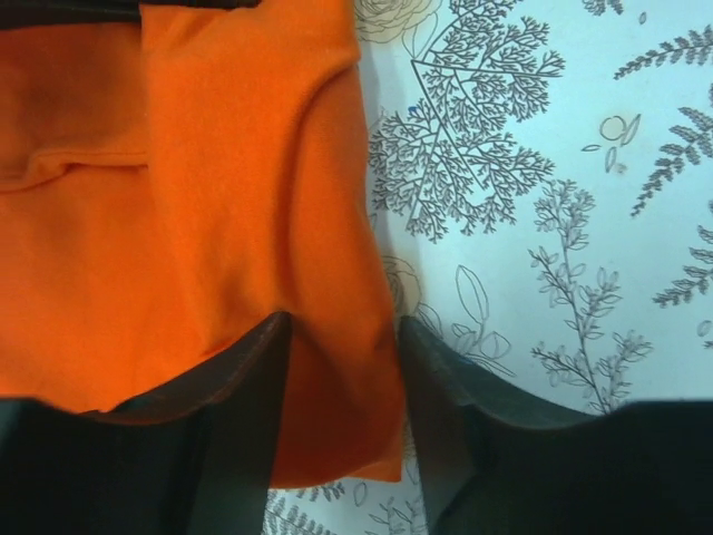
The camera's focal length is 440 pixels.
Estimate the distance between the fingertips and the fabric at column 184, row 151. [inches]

approximately 3.0 inches

